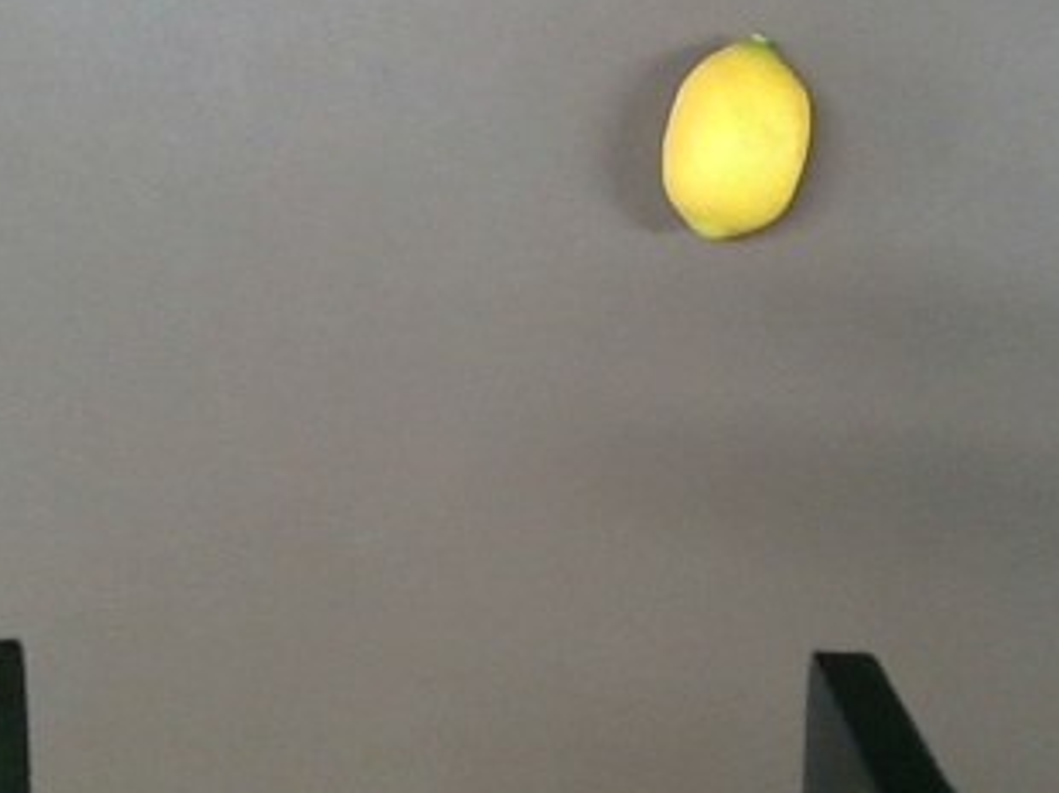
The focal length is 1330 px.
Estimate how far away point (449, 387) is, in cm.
63.9
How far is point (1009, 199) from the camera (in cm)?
62.1
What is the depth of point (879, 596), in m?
0.636
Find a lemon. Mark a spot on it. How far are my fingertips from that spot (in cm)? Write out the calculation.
Where the fingertips would meet: at (419, 717), depth ≈ 16.4 cm
Lemon: at (739, 124), depth ≈ 56.9 cm
Ahead = object depth - fingertip depth = 56.9 - 16.4 = 40.5 cm
Right of the fingertips ≈ 11.2 cm
Down from the fingertips ≈ -10.1 cm
Distance = √(ahead² + right² + down²) = √(40.5² + 11.2² + (-10.1)²) = 43.2 cm
